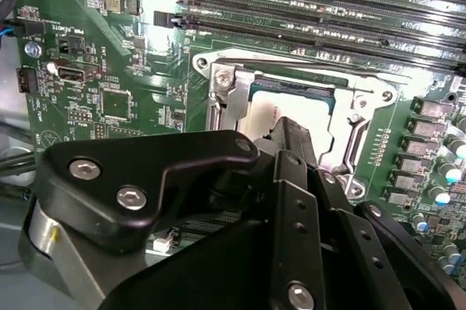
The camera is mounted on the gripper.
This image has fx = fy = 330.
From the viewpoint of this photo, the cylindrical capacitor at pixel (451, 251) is 0.196 m away.
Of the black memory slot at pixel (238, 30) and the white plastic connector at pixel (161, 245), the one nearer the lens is the black memory slot.
